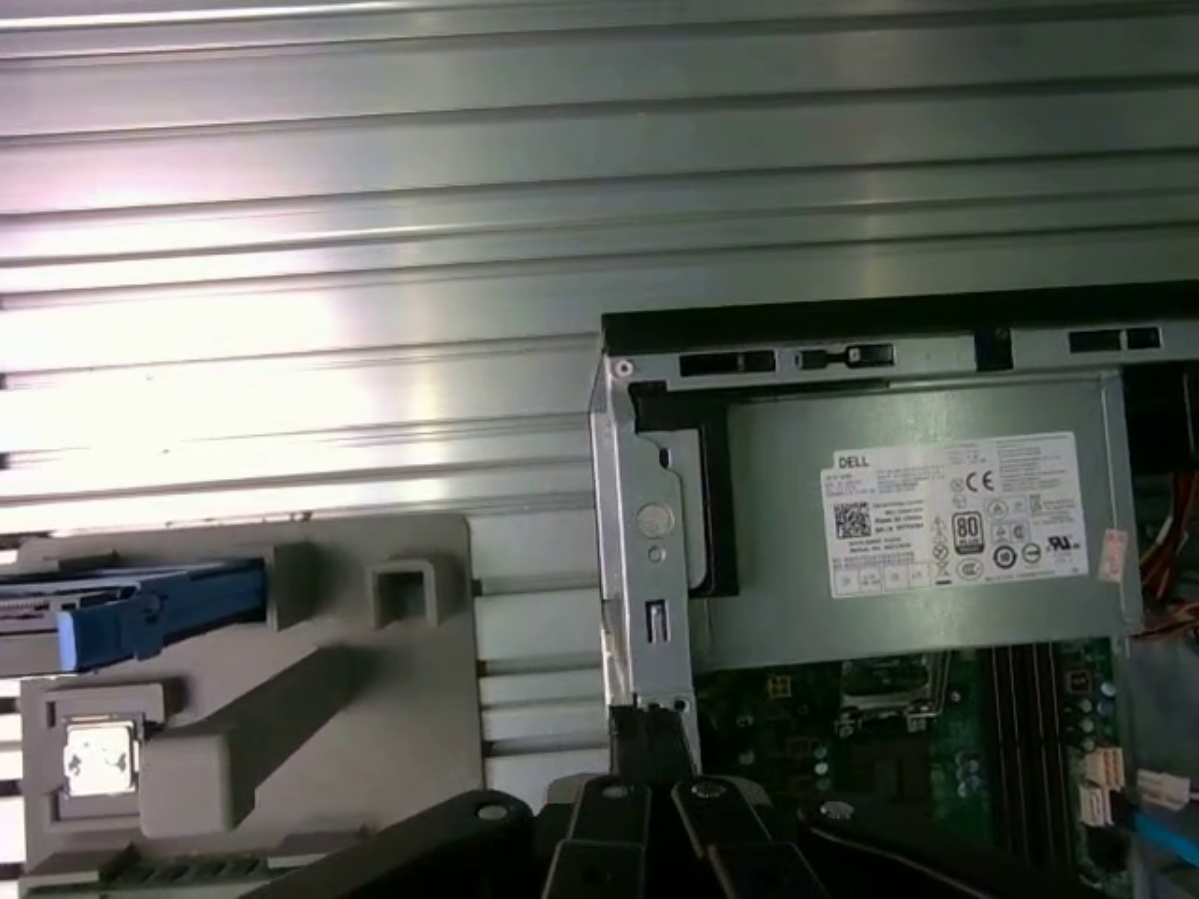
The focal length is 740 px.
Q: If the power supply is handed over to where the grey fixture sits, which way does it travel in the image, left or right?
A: left
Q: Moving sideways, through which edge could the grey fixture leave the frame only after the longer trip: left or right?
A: right
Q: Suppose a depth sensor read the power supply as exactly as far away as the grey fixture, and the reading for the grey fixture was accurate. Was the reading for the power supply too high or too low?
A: too high
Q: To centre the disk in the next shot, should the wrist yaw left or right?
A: left
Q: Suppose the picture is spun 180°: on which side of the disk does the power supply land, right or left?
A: left
